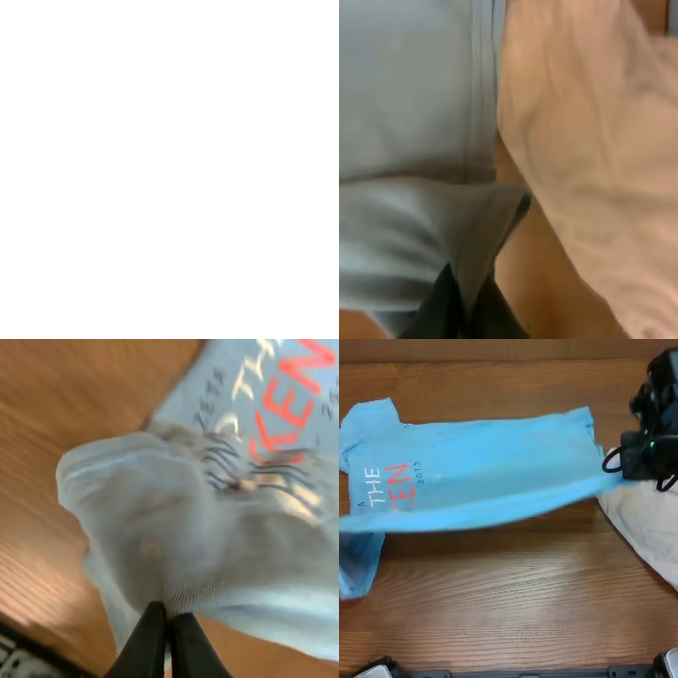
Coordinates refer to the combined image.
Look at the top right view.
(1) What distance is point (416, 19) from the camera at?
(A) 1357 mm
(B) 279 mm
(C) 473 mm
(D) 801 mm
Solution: B
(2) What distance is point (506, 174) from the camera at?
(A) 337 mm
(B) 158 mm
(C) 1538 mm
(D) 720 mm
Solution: A
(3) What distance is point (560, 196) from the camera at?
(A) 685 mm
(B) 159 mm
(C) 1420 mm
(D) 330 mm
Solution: D
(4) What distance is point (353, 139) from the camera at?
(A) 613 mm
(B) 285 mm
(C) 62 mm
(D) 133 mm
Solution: B
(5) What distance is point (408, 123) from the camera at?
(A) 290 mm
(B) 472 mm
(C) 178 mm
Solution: A
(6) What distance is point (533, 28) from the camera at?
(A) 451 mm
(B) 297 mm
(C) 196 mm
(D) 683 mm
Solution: B
